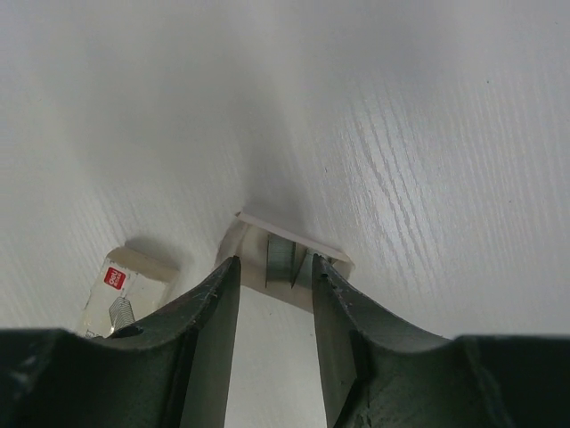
Query: Pixel (39, 230) is less than 3.9 inches from camera, true? Answer in JSON.
Result: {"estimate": false}
Query: How much distance separates the camera from pixel (325, 301)? (Unit: inches) Answer in JSON.
Result: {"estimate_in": 4.0}
Query: How far back from the lens is pixel (387, 108)? (Unit: inches) Answer in JSON.
Result: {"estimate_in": 5.9}
Query: Which has more distance from the camera: pixel (173, 306) or pixel (508, 124)? Answer in JSON.
Result: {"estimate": "pixel (508, 124)"}
Query: Camera distance of pixel (171, 213)? (Unit: inches) Answer in JSON.
Result: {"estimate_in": 6.4}
Query: Give the depth of pixel (282, 115) relative to the camera. (Unit: inches) Answer in JSON.
Result: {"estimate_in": 6.0}
Query: What's the distance between pixel (387, 108) and pixel (282, 115)? (Unit: inches) Answer in JSON.
Result: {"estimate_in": 1.8}
